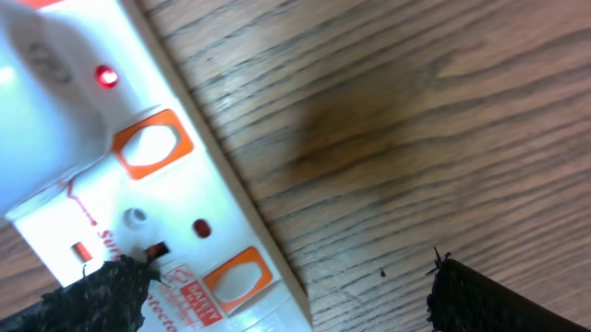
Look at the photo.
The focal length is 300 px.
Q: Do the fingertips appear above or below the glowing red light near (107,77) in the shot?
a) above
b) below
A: b
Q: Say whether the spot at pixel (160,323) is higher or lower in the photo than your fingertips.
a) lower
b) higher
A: a
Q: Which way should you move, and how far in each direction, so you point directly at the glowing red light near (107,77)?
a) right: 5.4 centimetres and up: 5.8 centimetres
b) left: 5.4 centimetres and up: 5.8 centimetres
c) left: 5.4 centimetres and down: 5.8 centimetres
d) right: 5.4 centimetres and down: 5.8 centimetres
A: b
